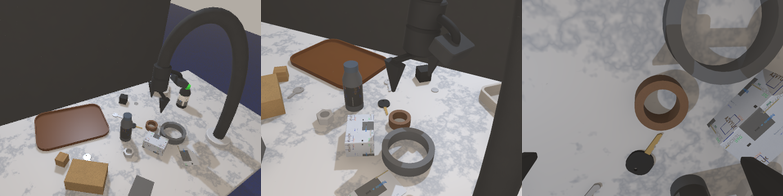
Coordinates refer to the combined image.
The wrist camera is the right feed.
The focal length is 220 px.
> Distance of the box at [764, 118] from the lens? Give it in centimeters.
I'd say 17.7 centimeters.
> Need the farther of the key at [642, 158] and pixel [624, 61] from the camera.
The key at [642, 158] is more distant.
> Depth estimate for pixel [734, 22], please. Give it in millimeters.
184 millimeters, roughly.
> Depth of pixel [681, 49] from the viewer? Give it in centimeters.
16.6 centimeters or so.
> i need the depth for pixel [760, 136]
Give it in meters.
That's 0.183 meters.
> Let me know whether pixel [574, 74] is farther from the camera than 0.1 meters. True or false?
True
